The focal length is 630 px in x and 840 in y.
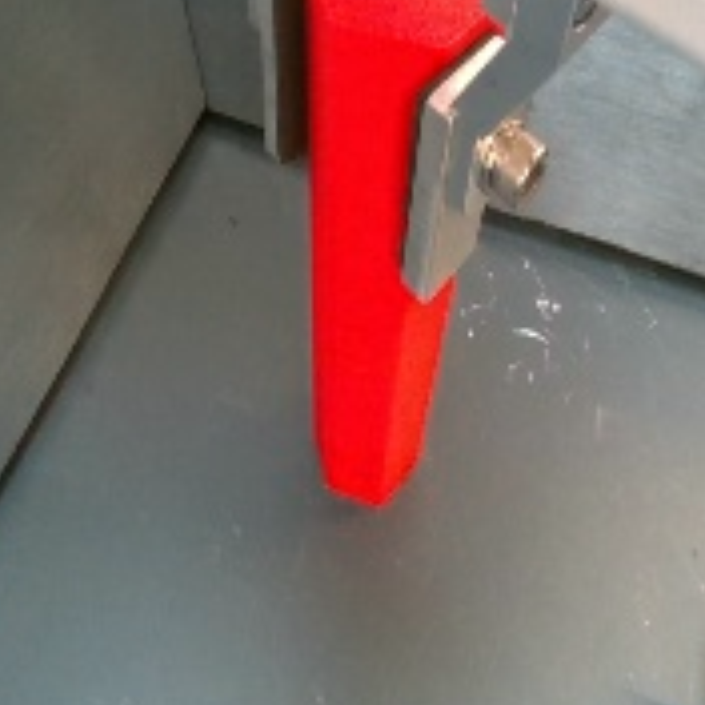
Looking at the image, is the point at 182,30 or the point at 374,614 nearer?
the point at 374,614

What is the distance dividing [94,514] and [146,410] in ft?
0.118

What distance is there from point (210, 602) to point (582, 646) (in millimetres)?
126

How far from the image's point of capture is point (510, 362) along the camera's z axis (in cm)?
26.2

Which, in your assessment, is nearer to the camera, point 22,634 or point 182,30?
point 22,634

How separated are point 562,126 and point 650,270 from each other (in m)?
0.063

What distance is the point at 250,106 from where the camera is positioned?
311mm

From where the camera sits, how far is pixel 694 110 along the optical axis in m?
0.263

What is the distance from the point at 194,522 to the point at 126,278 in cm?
9.6

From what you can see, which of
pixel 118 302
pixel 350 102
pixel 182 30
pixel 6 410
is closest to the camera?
pixel 350 102

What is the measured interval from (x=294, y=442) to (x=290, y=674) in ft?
0.212

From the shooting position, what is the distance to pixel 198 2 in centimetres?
31.0

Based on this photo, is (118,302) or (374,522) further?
(118,302)

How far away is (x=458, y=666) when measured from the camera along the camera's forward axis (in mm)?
211

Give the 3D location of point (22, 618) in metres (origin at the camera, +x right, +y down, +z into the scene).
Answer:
(-0.113, 0.069, 0.212)

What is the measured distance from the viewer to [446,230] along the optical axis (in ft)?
0.471

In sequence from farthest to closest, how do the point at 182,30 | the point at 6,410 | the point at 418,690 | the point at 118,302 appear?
1. the point at 182,30
2. the point at 118,302
3. the point at 6,410
4. the point at 418,690

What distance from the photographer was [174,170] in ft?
1.001

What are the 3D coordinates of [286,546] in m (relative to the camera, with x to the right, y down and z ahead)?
(-0.024, 0.052, 0.226)

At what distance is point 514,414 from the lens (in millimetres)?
252

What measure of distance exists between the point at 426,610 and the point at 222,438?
0.295 ft

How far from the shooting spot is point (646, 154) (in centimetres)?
27.1

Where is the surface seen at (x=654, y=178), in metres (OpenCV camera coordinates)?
(0.130, -0.056, 0.271)
